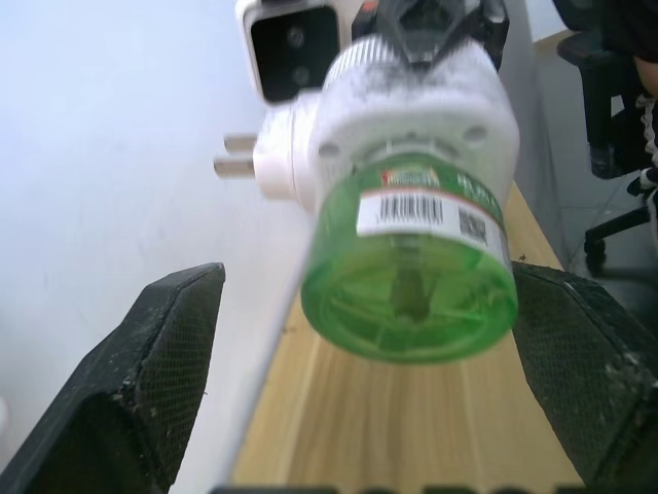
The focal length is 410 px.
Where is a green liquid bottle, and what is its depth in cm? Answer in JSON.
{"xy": [433, 304], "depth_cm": 8.3}
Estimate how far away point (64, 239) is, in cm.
25.6
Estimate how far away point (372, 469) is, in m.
0.270
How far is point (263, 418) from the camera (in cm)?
34.6
